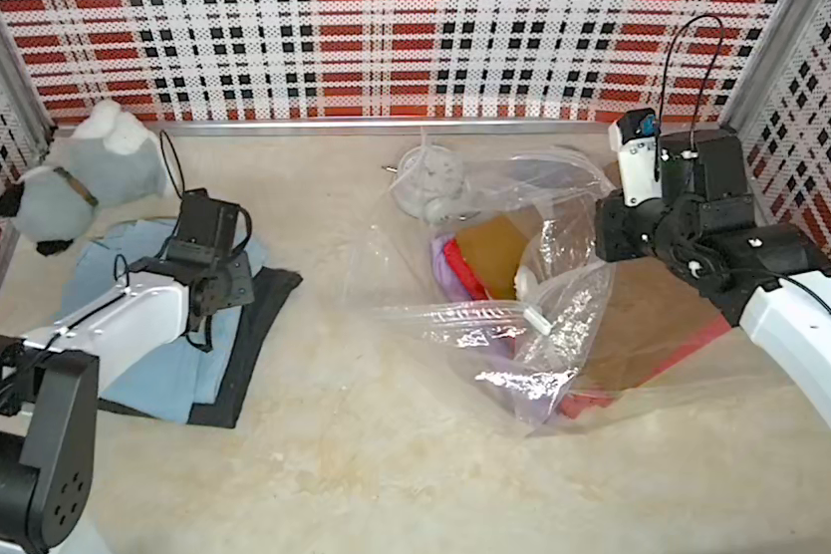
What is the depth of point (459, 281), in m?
1.011
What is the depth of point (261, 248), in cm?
104.6
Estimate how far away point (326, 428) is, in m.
0.907
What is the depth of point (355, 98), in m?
1.272
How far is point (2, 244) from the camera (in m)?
1.154
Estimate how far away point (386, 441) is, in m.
0.898
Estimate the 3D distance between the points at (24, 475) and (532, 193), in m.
0.619
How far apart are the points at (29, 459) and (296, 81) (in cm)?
86.0
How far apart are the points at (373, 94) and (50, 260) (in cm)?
58.5
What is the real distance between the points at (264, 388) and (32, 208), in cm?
42.3
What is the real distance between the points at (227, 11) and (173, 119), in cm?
25.8
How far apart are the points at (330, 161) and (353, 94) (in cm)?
17.3
